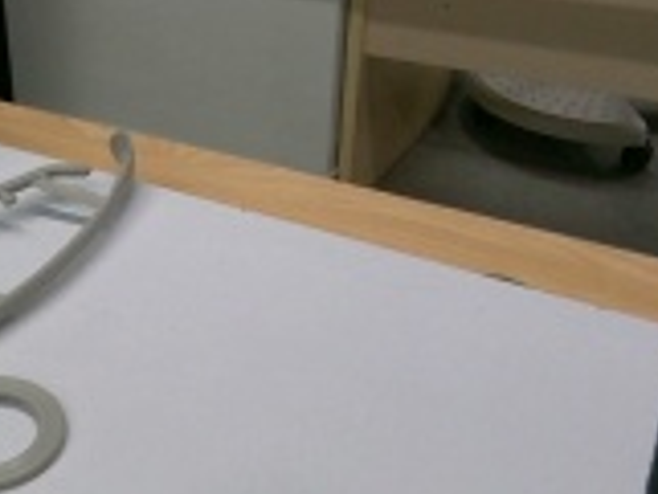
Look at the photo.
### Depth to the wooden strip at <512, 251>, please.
530 mm.

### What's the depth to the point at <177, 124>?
1731 mm.

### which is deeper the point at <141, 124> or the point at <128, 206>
The point at <141, 124>.

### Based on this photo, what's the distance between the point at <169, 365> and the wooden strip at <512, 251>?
221 mm.

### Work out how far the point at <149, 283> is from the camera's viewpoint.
455 mm.

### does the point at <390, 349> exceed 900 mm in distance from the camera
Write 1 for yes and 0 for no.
0

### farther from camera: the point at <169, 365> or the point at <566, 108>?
The point at <566, 108>.

